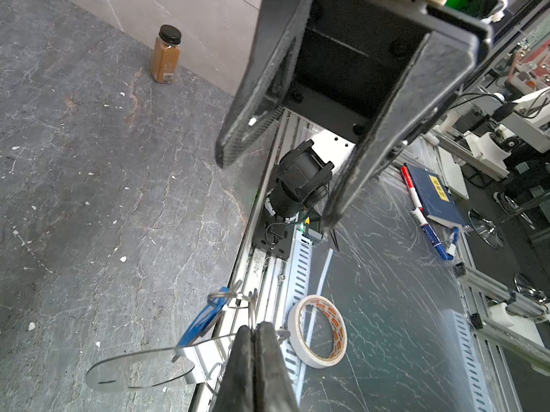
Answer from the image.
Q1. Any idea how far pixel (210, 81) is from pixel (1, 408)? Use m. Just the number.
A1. 0.693

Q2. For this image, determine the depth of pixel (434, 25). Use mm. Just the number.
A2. 113

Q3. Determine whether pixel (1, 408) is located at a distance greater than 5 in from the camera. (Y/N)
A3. Y.

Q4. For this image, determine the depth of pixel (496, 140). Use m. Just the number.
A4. 1.120

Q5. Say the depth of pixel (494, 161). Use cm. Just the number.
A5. 113.8

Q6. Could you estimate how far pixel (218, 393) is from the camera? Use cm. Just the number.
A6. 6.9

